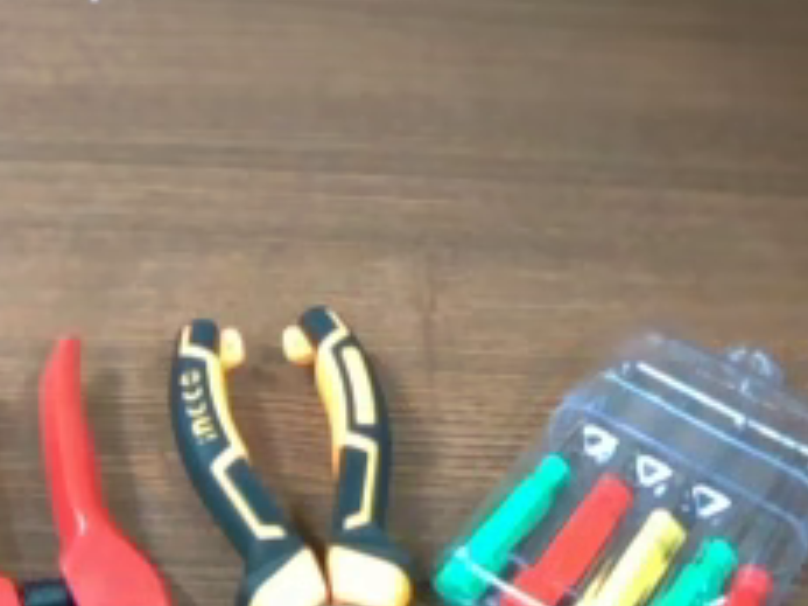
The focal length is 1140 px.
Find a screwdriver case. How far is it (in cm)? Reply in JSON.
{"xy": [620, 565], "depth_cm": 27.7}
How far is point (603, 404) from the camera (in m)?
0.31
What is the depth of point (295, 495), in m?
0.30
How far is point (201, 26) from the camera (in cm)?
48.9
